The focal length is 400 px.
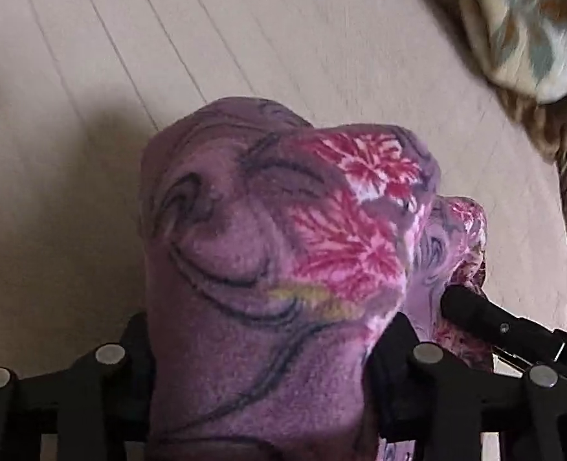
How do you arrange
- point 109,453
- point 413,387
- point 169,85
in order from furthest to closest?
point 169,85 → point 413,387 → point 109,453

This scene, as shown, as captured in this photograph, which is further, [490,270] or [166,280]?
[490,270]

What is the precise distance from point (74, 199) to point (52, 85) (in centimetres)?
5.8

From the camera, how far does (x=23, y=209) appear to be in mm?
144

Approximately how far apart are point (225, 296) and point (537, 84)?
1.527 ft

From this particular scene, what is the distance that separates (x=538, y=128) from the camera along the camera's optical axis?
44.4 cm

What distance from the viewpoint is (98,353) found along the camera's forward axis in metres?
0.081

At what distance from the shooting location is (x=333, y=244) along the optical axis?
7.9 centimetres

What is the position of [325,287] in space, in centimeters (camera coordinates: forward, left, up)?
(7.7, -0.8, -1.1)

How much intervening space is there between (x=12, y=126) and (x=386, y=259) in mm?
164

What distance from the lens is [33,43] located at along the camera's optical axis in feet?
0.498

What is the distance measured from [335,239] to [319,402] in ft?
0.107

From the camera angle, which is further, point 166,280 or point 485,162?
point 485,162

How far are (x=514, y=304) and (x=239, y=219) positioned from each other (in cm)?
39.0

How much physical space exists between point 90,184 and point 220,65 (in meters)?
0.105

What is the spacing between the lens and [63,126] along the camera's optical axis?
0.158 meters

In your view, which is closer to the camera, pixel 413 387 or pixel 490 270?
pixel 413 387

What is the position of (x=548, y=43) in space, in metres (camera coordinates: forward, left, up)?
(0.343, -0.308, 0.199)

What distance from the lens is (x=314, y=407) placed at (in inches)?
2.84

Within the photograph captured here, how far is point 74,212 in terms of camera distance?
0.516ft

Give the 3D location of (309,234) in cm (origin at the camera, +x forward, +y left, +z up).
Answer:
(7.7, -0.5, -0.1)

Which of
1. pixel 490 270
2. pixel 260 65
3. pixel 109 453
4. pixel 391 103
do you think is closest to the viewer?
pixel 109 453

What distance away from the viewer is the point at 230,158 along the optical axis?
84mm
